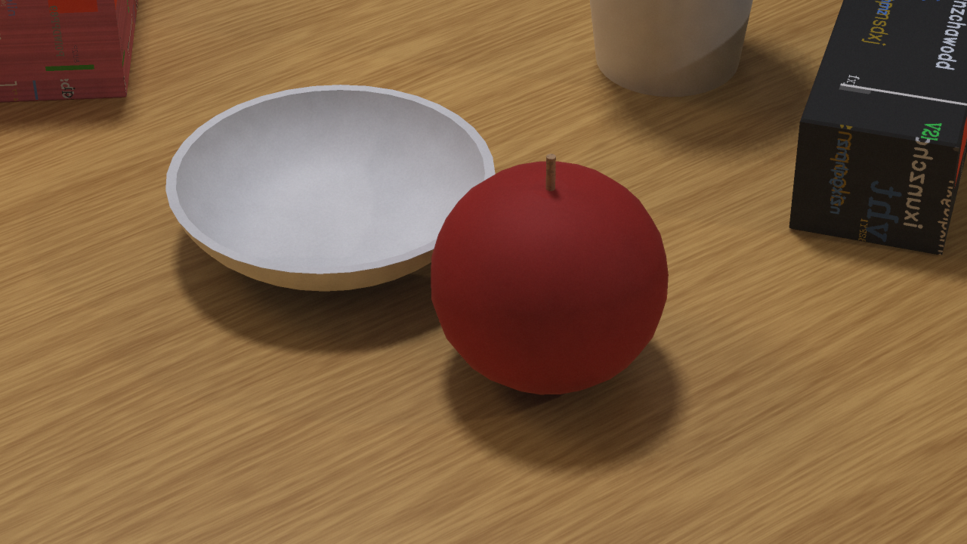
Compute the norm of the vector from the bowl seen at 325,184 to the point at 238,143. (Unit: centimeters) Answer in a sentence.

The Euclidean distance from the bowl seen at 325,184 to the point at 238,143 measures 3.0 centimeters.

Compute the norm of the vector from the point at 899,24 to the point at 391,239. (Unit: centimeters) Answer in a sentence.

The Euclidean distance from the point at 899,24 to the point at 391,239 measures 17.3 centimeters.

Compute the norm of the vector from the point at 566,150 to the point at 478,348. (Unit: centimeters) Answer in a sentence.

The Euclidean distance from the point at 566,150 to the point at 478,348 measures 13.6 centimeters.

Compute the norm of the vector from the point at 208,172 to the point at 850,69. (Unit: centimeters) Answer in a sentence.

The Euclidean distance from the point at 208,172 to the point at 850,69 measures 19.7 centimeters.

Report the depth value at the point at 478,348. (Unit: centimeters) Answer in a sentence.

Judging by eye, the point at 478,348 is 56.0 centimeters from the camera.

